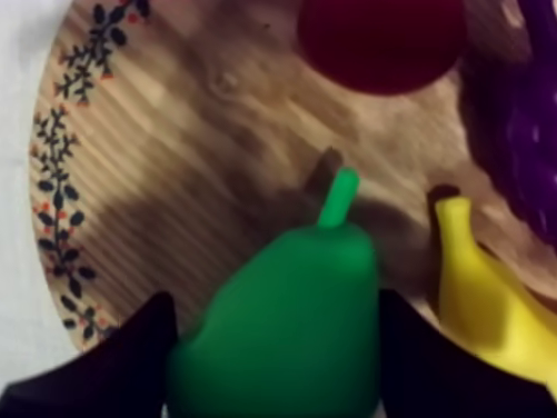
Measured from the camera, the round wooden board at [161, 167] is 14.5 centimeters away.
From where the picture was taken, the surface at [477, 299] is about 12.5 centimeters away.
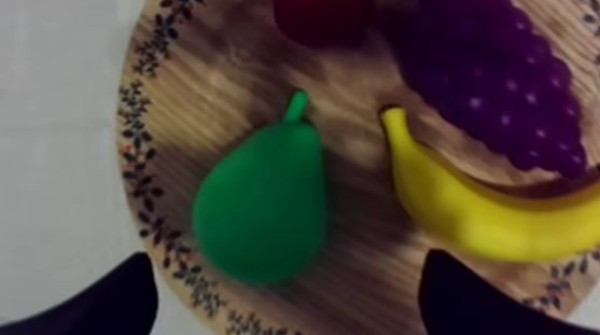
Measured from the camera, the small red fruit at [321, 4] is 17.2 centimeters away.
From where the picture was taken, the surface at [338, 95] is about 21.3 centimeters away.
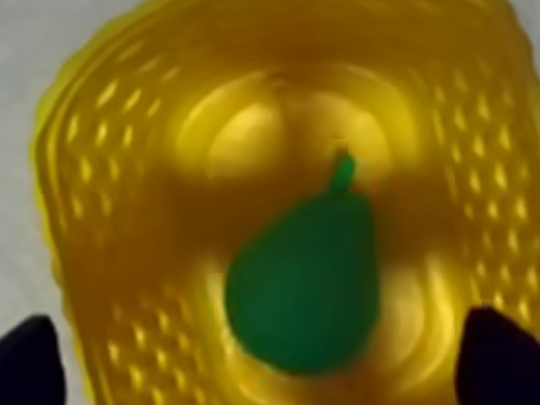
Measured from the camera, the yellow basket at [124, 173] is 26.9 centimeters away.
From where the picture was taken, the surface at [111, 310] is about 24.6 centimeters away.
